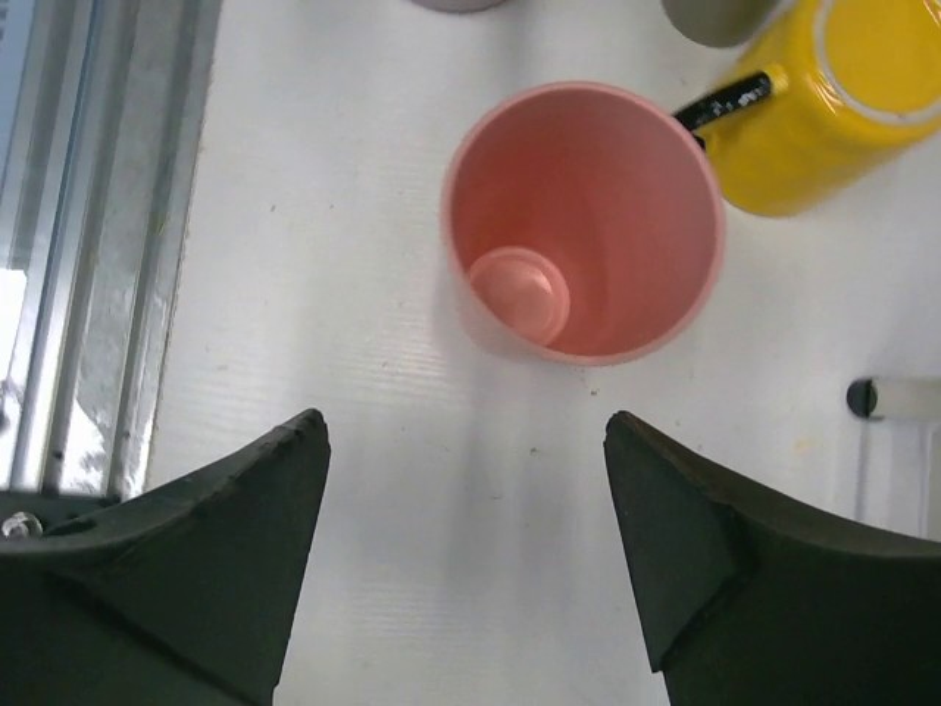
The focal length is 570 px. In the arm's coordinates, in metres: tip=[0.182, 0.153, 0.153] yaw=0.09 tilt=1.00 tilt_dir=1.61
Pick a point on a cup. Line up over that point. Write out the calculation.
Cup: at (582, 219)
Where the gripper would land: (448, 425)
Gap right in the picture: about 0.055 m
Gap up in the picture: about 0.088 m
Picture right, in the arm's axes = (cos(yaw), sin(yaw)) = (cos(0.09), sin(0.09)) = (0.996, 0.090)
Picture up, in the arm's axes = (-sin(yaw), cos(yaw)) = (-0.090, 0.996)
Move = gap right * picture right + gap up * picture up = 0.055 * (0.996, 0.090) + 0.088 * (-0.090, 0.996) = (0.047, 0.093) m
Goal = tip + move = (0.182, 0.153) + (0.047, 0.093) = (0.229, 0.246) m
Distance to move = sqrt(0.047^2 + 0.093^2) = 0.104 m
Lined up before moving (within 0.02 m)? 0.104 >= 0.02, so no
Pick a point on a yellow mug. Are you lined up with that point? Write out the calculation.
Yellow mug: at (841, 77)
Where the gripper would land: (448, 425)
Gap right in the picture: about 0.157 m
Gap up in the picture: about 0.142 m
Picture right, in the arm's axes = (cos(yaw), sin(yaw)) = (cos(0.09), sin(0.09)) = (0.996, 0.090)
Picture up, in the arm's axes = (-sin(yaw), cos(yaw)) = (-0.090, 0.996)
Move = gap right * picture right + gap up * picture up = 0.157 * (0.996, 0.090) + 0.142 * (-0.090, 0.996) = (0.144, 0.156) m
Goal = tip + move = (0.182, 0.153) + (0.144, 0.156) = (0.326, 0.309) m
Distance to move = sqrt(0.144^2 + 0.156^2) = 0.212 m
Lined up (within 0.02 m)? 0.212 >= 0.02, so no
